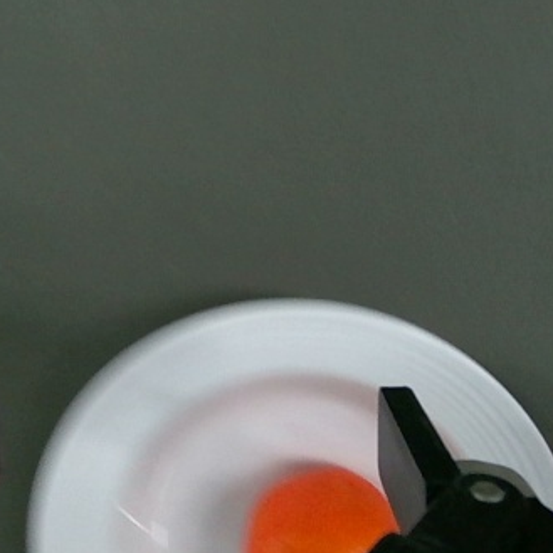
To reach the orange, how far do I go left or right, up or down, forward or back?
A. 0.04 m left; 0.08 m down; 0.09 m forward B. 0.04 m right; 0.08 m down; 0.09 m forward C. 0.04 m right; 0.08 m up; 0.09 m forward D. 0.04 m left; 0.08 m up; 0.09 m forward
B.

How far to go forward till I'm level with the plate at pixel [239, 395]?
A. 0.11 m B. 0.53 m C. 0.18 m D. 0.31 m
A.

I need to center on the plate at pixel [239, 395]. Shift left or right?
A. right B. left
A.

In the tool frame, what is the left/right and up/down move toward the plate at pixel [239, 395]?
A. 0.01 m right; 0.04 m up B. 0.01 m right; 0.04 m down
B.

